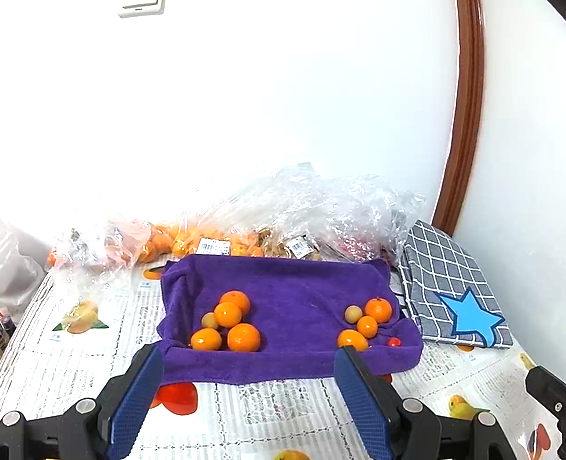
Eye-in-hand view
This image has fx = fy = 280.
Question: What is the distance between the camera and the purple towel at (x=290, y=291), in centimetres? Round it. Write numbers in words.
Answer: forty-four centimetres

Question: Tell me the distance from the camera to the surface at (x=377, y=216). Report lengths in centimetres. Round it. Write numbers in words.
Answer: fifty-two centimetres

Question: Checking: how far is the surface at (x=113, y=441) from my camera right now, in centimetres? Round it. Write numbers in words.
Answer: five centimetres

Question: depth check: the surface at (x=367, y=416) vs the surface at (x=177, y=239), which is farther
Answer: the surface at (x=177, y=239)

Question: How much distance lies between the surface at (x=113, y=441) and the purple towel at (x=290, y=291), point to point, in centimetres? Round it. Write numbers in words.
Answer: forty centimetres

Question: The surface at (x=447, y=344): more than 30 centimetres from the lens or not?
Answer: yes

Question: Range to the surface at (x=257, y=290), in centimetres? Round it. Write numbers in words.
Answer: forty-three centimetres

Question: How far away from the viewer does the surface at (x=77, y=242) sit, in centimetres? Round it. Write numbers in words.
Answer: thirty-six centimetres

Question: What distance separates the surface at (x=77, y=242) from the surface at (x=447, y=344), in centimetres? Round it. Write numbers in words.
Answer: sixty-two centimetres

